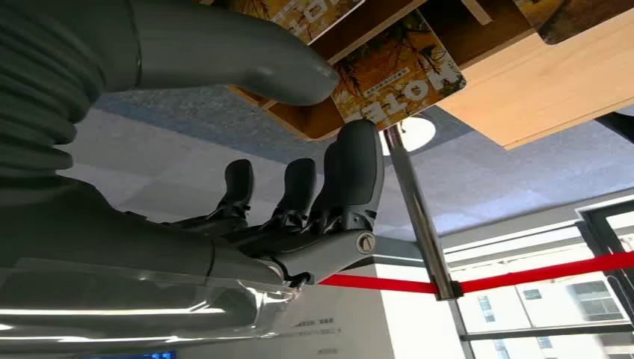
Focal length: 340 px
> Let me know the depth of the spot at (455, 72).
About 23.5 cm from the camera.
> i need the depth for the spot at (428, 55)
I'd estimate 24.8 cm.
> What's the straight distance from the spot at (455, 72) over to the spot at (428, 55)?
That's roughly 2.6 cm.
